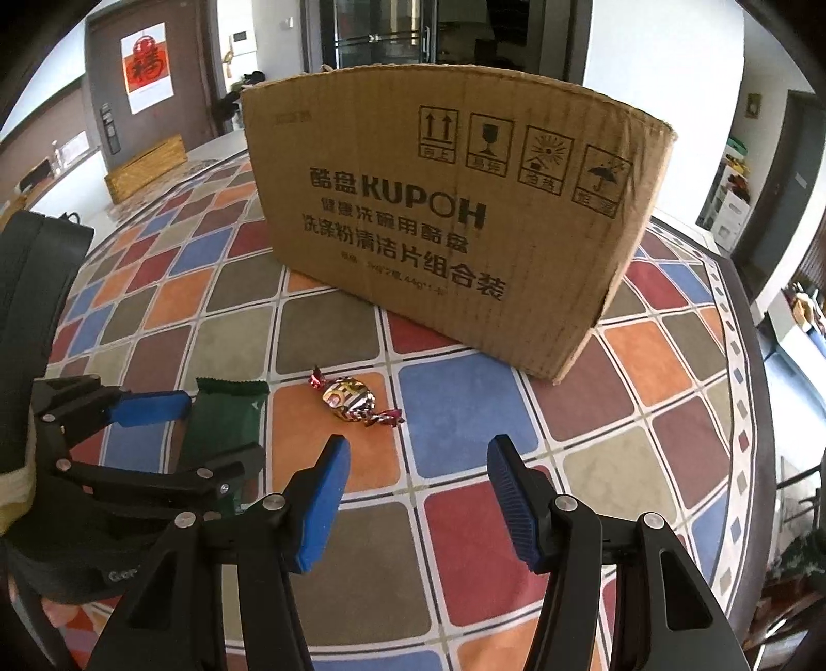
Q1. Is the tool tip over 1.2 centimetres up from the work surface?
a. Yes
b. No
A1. a

